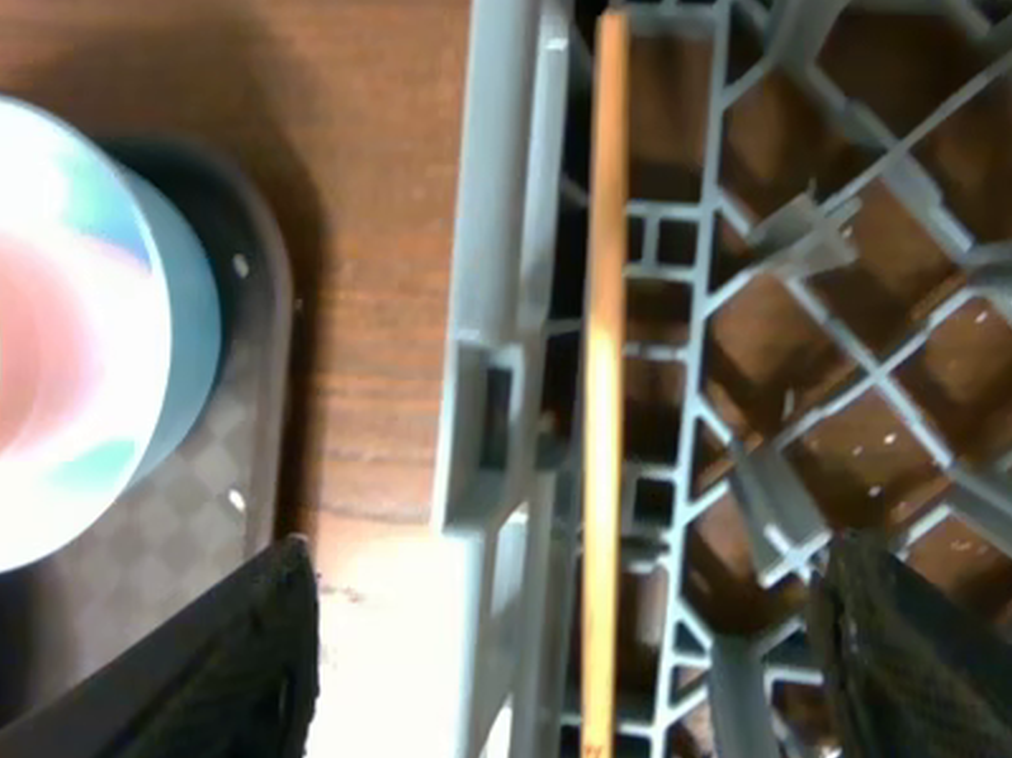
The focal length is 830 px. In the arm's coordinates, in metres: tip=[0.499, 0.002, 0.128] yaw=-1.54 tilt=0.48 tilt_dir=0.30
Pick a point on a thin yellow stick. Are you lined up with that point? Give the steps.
Thin yellow stick: pixel (607, 181)
Where the gripper would land: (603, 490)
Error right in the image ≈ 0.002 m
Error up in the image ≈ 0.058 m
Image right, in the arm's axes = (cos(yaw), sin(yaw)) = (cos(-1.54), sin(-1.54)) = (0.031, -1.000)
Image up, in the arm's axes = (-sin(yaw), cos(yaw)) = (1.000, 0.031)
Move = error right × image right + error up × image up = 0.002 × (0.031, -1.000) + 0.058 × (1.000, 0.031) = (0.058, 0.000) m
Target = tip + move = (0.499, 0.002) + (0.058, 0.000) = (0.557, 0.002) m
Length of the move = √(0.058² + 0.000²) = 0.058 m
Lined up (within 0.02 m)? 0.058 ≥ 0.02, so no
